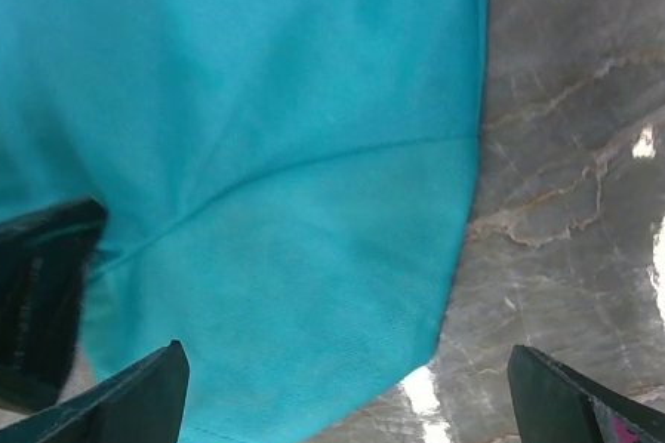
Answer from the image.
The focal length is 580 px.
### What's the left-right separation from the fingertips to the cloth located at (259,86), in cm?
left: 3.0

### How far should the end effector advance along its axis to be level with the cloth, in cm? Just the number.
10.1

